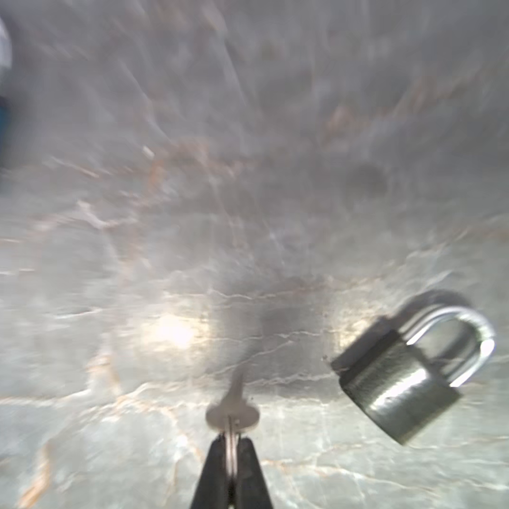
- Sweeping the silver padlock closer to the key at column 231, row 407: fingers go on which side of the silver padlock, right or left, in the camera view?
- Right.
- If I tell you to grab whichever is farther right in the image, which do you take, the silver padlock or the key at column 231, row 407?
- The silver padlock.
